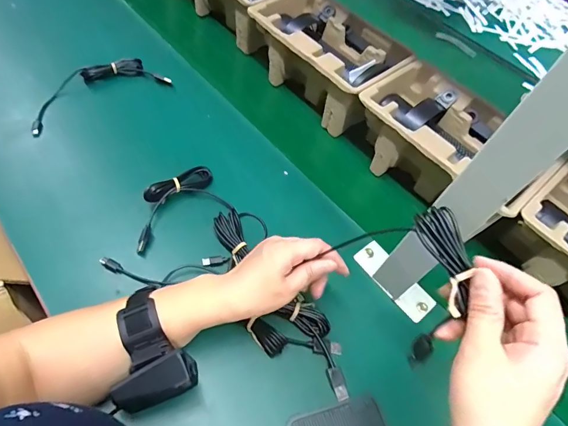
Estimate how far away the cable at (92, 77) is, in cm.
60.7
